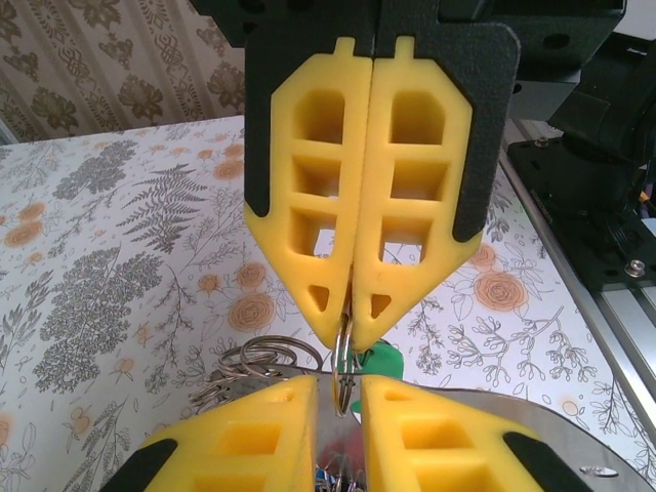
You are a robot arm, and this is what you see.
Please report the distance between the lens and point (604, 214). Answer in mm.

It's roughly 340 millimetres from the lens.

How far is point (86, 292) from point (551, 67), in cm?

approx 40.1 centimetres

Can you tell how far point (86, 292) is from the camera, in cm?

Somewhere near 37.0 centimetres.

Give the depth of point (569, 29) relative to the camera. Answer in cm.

That's 9.3 centimetres.

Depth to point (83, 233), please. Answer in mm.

About 432 millimetres from the camera.

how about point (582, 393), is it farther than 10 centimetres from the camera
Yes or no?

Yes.

